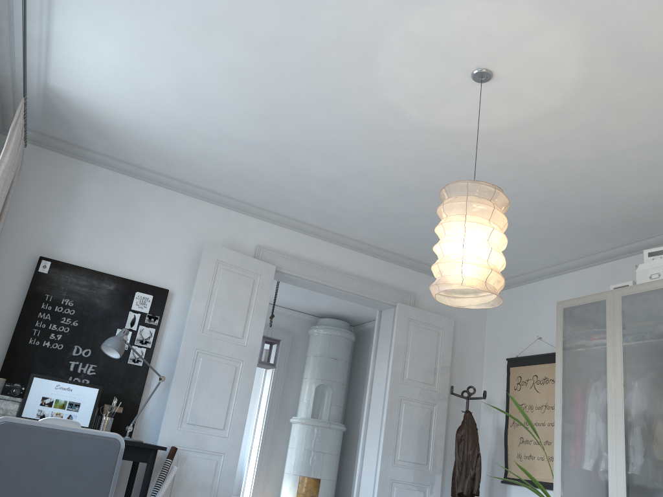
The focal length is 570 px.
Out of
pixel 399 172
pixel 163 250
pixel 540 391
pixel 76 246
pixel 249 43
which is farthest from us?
pixel 540 391

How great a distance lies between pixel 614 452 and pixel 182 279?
3.31 m

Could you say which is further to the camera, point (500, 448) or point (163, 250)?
point (500, 448)

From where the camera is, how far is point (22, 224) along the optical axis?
4.21m

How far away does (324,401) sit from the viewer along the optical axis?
7.75 m

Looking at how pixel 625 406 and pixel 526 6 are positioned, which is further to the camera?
pixel 625 406

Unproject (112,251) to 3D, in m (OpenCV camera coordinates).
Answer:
(-1.70, -0.06, 4.46)

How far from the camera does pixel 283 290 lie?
739 cm

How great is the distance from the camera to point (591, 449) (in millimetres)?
5862

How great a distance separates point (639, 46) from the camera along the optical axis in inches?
105

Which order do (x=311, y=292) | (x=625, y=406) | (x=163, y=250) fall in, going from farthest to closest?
(x=311, y=292) → (x=625, y=406) → (x=163, y=250)

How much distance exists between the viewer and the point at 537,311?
5.41m

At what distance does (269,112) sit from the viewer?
3626 mm

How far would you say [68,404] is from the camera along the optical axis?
3.73 metres

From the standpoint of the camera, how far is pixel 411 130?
11.7 ft

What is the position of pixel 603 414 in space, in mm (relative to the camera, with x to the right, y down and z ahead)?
(2806, 1603, 5917)

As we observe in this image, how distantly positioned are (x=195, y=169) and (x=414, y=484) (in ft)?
10.8

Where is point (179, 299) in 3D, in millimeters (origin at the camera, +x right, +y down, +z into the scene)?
(-1219, 328, 4607)

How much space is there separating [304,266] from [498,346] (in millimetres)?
2158

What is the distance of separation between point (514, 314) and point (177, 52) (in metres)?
4.01

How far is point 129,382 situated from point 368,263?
2.41m

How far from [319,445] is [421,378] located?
2.59m

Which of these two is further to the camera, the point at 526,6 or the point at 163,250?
the point at 163,250
